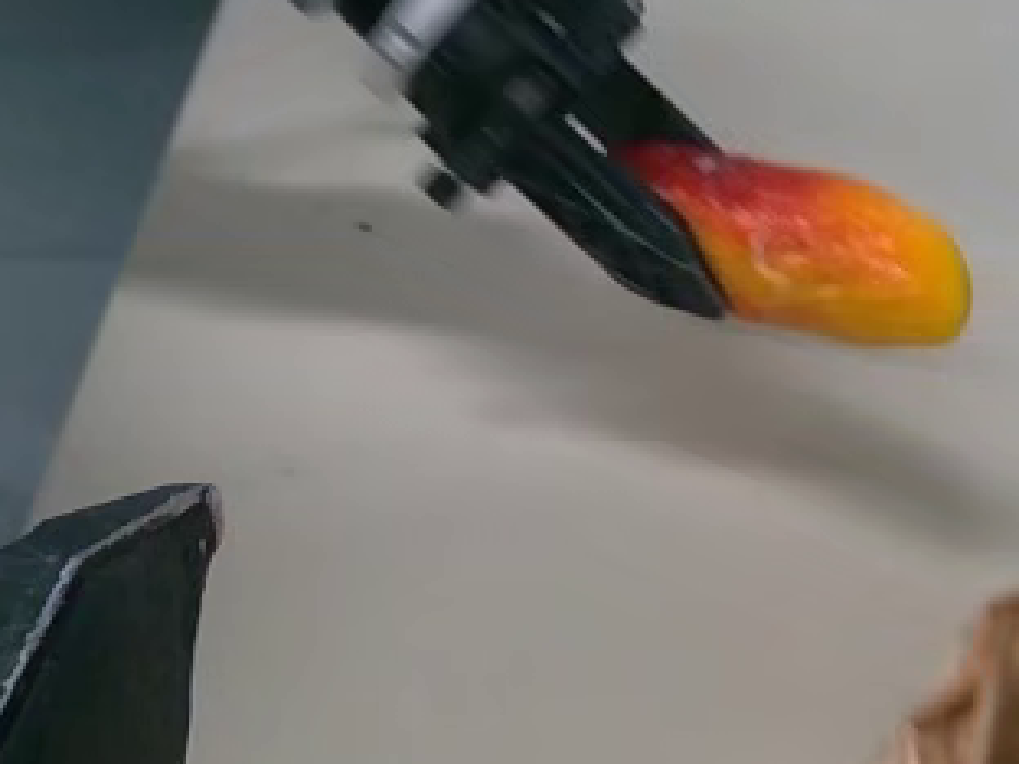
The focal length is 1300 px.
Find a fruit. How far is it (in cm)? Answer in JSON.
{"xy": [811, 249], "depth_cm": 34.4}
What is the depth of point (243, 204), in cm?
42.8
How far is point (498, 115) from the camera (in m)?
0.34
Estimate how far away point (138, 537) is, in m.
0.08
